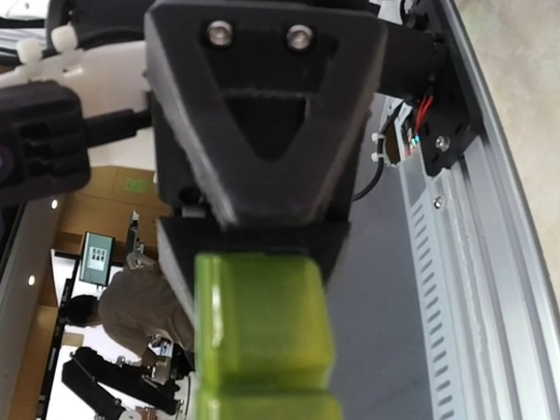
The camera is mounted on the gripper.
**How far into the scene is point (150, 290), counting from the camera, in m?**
2.881 meters.

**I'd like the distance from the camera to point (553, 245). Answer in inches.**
10.9 inches.

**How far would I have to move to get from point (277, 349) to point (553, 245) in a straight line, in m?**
0.251 meters.

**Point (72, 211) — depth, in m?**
5.552 meters.

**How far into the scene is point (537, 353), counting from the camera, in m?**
0.270 meters.

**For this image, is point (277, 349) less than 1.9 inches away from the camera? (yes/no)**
No.

